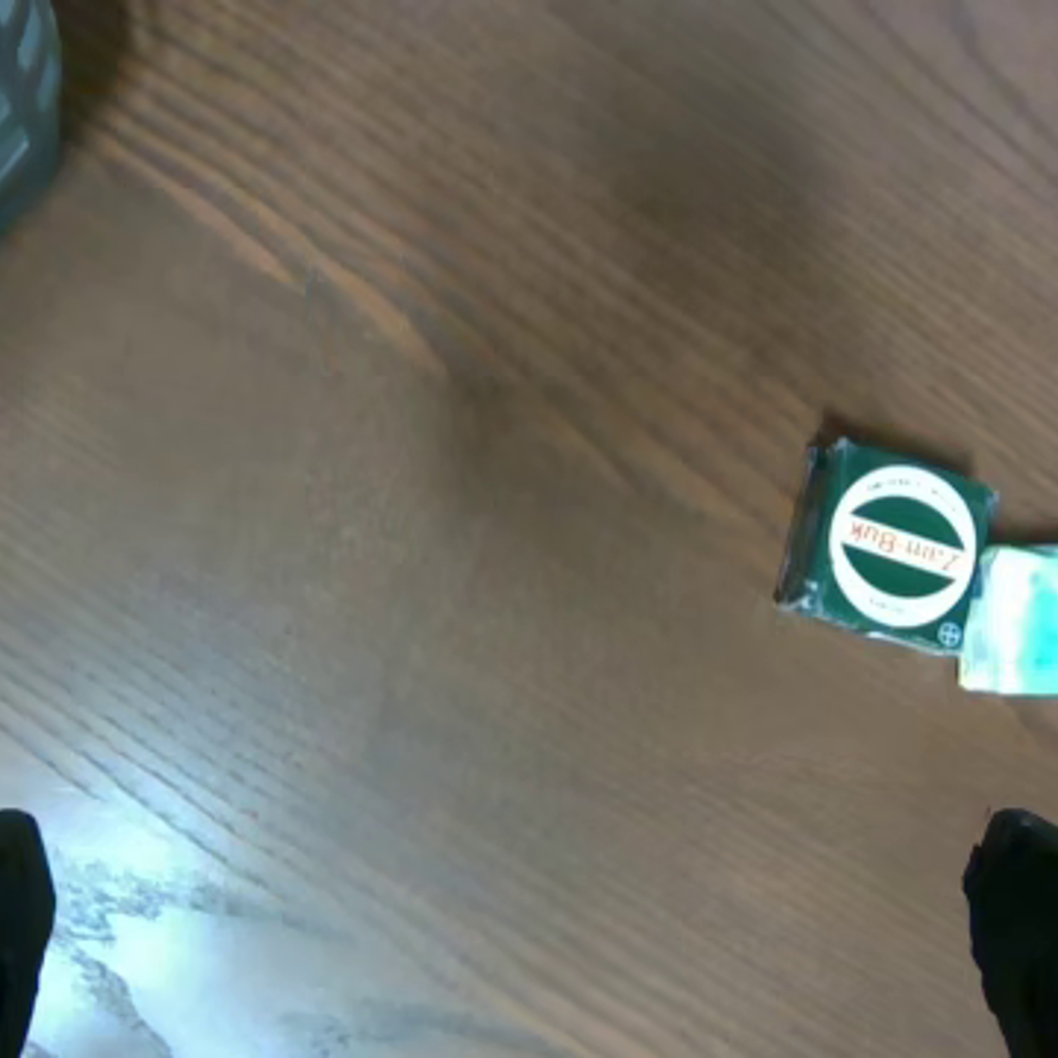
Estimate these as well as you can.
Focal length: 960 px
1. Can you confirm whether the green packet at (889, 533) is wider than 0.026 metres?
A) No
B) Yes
B
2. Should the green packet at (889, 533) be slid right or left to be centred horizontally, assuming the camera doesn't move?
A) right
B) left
B
